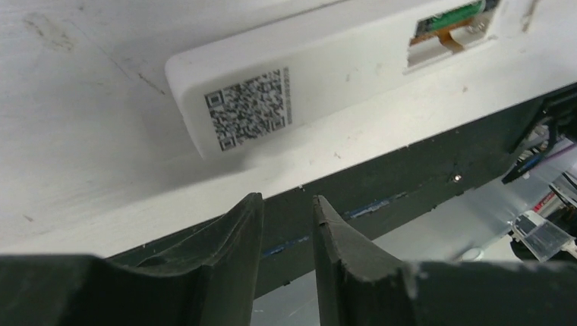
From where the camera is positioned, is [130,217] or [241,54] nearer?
[241,54]

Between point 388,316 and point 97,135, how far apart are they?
0.113 metres

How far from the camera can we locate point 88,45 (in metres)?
0.094

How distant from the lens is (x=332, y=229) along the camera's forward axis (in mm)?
99

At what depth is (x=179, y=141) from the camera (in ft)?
0.434

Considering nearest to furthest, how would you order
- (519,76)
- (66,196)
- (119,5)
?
(119,5), (66,196), (519,76)

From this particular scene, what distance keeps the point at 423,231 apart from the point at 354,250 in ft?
1.180

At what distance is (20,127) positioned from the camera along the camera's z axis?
3.95 inches

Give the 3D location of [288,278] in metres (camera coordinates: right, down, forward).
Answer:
(0.000, 0.100, 0.285)

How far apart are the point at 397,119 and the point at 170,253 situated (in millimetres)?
159

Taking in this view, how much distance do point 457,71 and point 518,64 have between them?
0.071 metres

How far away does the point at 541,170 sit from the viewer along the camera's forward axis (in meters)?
0.510

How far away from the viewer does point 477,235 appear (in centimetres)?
62.4

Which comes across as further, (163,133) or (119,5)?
(163,133)

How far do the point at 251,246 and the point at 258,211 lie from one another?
2.0 cm

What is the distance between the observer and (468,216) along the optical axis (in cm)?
47.5

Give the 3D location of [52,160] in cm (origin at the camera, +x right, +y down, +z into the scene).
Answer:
(-8.0, -0.1, 11.2)

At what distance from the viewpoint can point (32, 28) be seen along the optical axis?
85mm

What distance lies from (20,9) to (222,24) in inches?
2.04

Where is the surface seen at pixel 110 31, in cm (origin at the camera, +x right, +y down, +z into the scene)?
(-5.0, -3.7, 9.4)

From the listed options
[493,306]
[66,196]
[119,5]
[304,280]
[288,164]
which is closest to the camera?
[493,306]

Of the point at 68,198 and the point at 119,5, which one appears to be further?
the point at 68,198

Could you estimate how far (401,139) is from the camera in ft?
0.715
